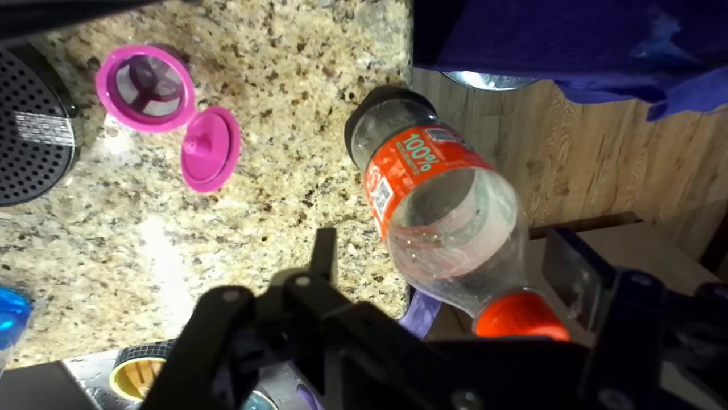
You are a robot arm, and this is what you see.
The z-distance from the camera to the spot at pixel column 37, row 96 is 10 inches.
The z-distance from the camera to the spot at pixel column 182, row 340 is 4 inches.
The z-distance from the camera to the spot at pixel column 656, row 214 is 72 inches.
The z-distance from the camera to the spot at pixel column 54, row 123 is 10 inches.
